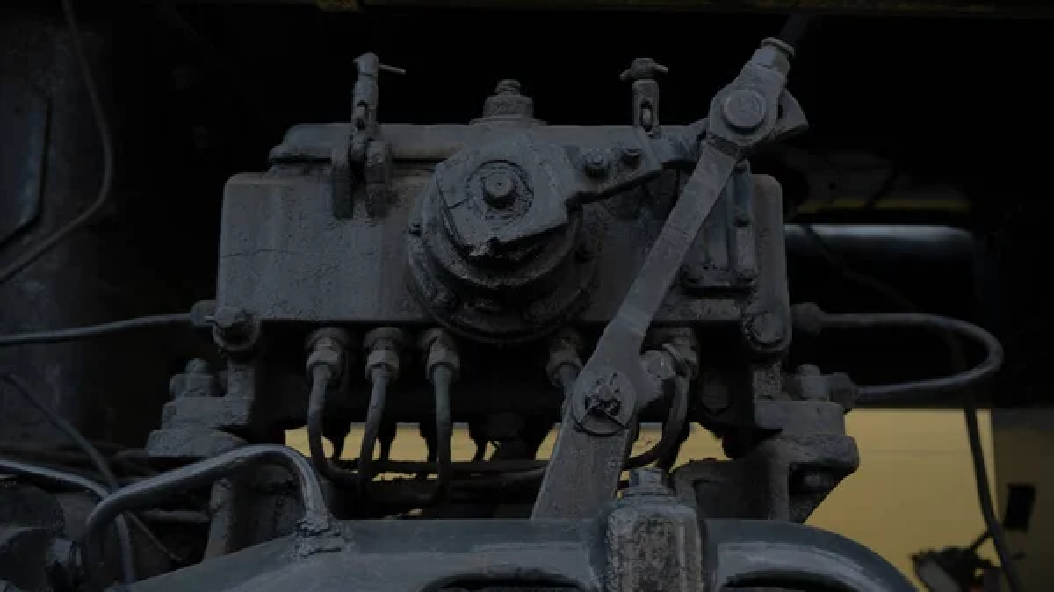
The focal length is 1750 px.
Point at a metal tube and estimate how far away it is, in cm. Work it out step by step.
Location: (199, 480)
Endpoints: (88, 517), (308, 462)
Apparent size = √((308 − 88)² + (517 − 462)²) = 227 px
Real size ≈ 11.2 cm
Distance from the camera = focal length × real size ÷ apparent size = 1750 × 11.2 ÷ 227 = 86.3 cm
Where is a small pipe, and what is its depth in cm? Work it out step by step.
Location: (373, 427)
Endpoints: (362, 498), (383, 366)
Apparent size = √((383 − 362)² + (498 − 366)²) = 134 px
Real size ≈ 7.6 cm
Distance from the camera = focal length × real size ÷ apparent size = 1750 × 7.6 ÷ 134 = 99.3 cm
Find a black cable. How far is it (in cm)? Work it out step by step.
Location: (930, 325)
Endpoints: (822, 325), (1000, 366)
Apparent size = √((1000 − 822)² + (366 − 325)²) = 183 px
Real size ≈ 12.4 cm
Distance from the camera = focal length × real size ÷ apparent size = 1750 × 12.4 ÷ 183 = 118.6 cm
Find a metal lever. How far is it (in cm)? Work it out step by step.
Location: (663, 264)
Endpoints: (550, 517), (779, 43)
Apparent size = √((779 − 550)² + (517 − 43)²) = 526 px
Real size ≈ 28.8 cm
Distance from the camera = focal length × real size ÷ apparent size = 1750 × 28.8 ÷ 526 = 95.8 cm
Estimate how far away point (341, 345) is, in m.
1.043
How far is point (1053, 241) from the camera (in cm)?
161.4
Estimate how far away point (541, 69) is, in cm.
155.3
